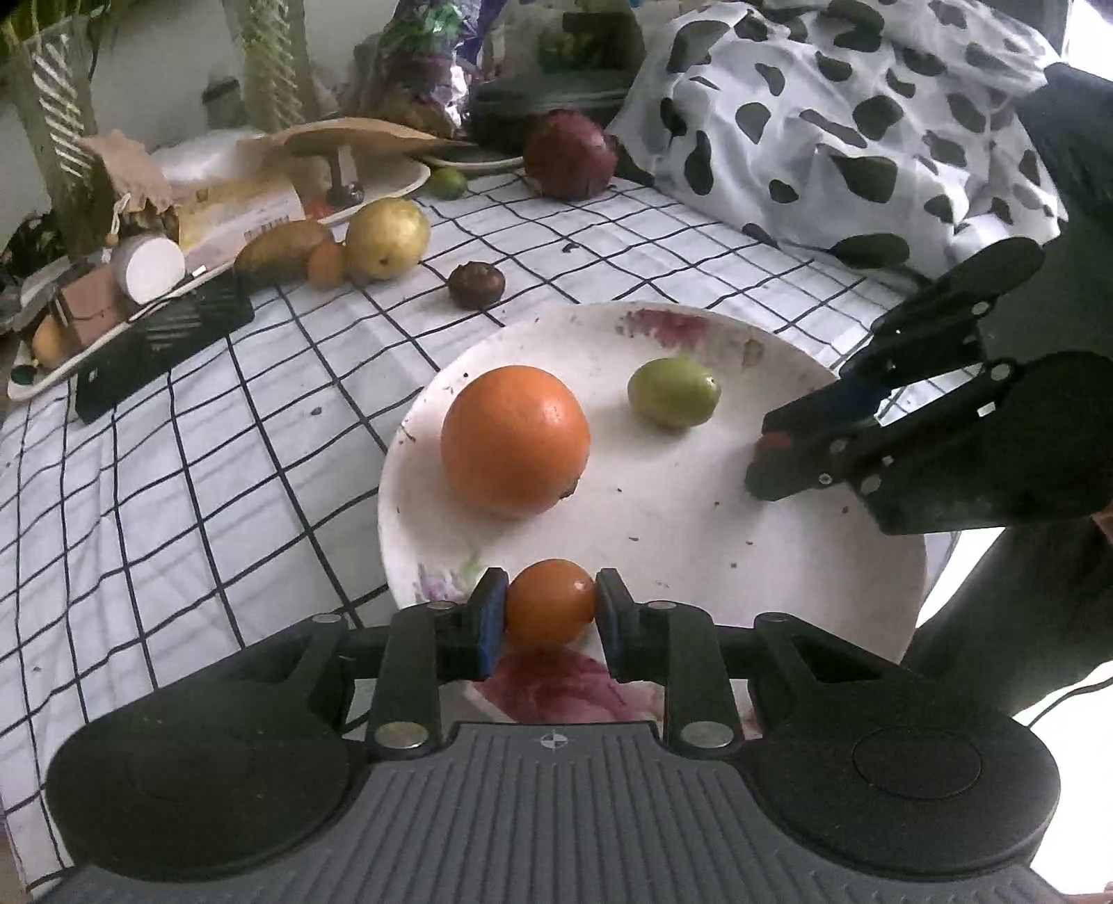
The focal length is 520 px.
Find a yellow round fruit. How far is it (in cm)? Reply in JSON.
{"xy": [386, 236], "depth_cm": 27.6}
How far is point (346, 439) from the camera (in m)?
0.226
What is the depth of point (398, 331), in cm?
27.4
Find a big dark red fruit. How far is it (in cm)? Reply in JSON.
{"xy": [571, 163], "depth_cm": 35.2}
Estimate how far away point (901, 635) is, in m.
0.135
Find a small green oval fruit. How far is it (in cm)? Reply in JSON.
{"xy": [674, 389], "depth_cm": 20.7}
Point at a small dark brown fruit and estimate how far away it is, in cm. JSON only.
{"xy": [476, 284], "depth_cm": 27.9}
